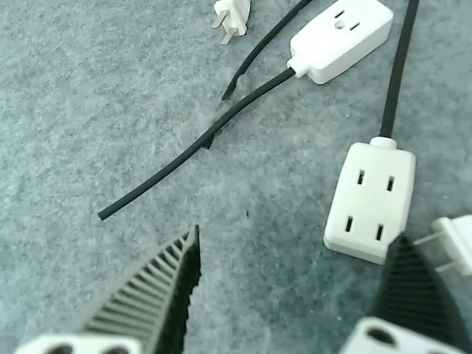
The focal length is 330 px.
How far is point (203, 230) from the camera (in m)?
0.18
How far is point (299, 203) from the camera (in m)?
0.17
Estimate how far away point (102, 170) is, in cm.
20.7
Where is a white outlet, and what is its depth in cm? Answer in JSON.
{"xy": [369, 203], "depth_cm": 14.0}
